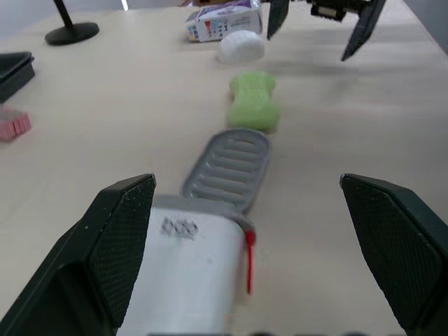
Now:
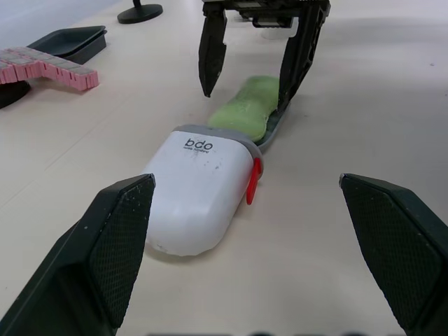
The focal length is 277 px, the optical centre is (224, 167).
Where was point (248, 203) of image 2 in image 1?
[248, 292]
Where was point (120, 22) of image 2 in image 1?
[49, 43]
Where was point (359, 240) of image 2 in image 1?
on the gripper
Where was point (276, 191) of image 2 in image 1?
[272, 260]
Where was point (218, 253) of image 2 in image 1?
out of view
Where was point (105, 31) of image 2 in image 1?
[32, 59]
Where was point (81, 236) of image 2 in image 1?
on the gripper
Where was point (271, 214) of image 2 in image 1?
[272, 293]
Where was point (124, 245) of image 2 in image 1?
on the gripper
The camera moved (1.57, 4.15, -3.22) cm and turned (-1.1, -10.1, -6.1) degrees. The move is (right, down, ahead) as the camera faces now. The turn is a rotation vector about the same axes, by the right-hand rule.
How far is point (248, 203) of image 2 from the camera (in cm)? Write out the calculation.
Match in image 1: (248, 292)
Lens distortion: small
Corrected for the turn = (248, 292) rotated by (1.1, 10.1, 6.1) degrees = (284, 293)
Disparity in y = 293 - 203 = 90 px
Pixels from centre = 293 - 167 = 126 px
Depth = (focal length * move down - pixels from centre * move ahead) / disparity = (277 * 4.15 - 126 * (-3.22)) / 90 = (1149.55 - (-405.72)) / 90 = 1555.27 / 90 = 17.3 cm
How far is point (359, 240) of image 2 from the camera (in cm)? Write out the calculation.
Match in image 1: it moves with the camera, so can't triangulate
Depth ≈ 9.0 cm
